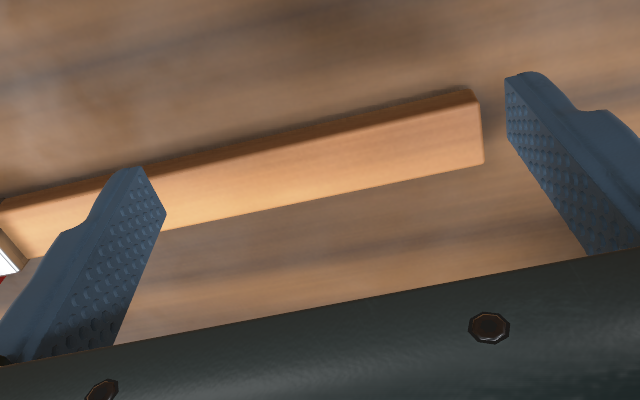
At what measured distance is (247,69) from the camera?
18.6cm

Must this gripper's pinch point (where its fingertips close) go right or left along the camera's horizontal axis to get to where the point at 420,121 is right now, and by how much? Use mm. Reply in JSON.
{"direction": "right", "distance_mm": 37}

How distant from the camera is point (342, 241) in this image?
0.236 m

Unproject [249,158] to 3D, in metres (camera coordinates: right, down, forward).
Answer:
(-0.028, -0.016, 0.194)

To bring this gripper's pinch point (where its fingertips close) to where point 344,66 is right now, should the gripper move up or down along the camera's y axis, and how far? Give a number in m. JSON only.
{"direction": "up", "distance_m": 0.035}

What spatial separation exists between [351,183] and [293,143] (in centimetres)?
2.9

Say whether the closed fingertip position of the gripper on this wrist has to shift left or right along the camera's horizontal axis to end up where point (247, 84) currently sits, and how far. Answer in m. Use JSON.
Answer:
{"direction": "left", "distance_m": 0.028}

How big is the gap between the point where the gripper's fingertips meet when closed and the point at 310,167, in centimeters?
4.3

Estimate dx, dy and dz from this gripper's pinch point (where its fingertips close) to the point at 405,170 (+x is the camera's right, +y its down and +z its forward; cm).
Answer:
(3.3, 0.3, 4.3)

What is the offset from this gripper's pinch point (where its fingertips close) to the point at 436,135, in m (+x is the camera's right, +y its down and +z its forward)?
(0.043, -0.009, 0.033)

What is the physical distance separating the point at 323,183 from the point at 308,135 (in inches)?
0.82

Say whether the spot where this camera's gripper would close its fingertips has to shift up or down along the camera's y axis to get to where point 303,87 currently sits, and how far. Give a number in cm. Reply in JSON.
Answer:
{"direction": "up", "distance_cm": 2.8}

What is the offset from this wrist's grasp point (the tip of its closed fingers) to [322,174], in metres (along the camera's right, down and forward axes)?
(0.001, 0.005, 0.045)

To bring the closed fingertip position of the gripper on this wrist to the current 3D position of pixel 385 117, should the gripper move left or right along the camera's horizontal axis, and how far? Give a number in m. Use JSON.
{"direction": "right", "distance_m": 0.024}

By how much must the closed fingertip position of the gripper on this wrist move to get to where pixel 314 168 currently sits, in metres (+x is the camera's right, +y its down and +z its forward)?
(-0.003, 0.003, 0.043)

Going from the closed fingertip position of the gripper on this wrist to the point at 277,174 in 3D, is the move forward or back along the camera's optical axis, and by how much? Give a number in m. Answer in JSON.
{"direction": "forward", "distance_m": 0.046}

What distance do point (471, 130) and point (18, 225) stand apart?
197 millimetres

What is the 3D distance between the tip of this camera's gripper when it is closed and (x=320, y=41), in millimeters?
51

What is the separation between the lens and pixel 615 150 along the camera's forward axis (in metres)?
0.099

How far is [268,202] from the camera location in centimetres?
20.6
